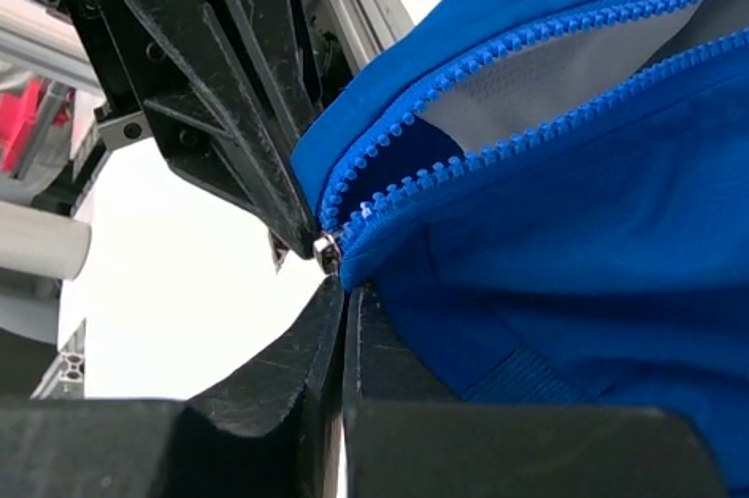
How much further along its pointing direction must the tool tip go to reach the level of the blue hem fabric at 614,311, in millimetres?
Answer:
10 mm
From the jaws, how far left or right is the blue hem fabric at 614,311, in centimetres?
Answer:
Right 7.3 cm
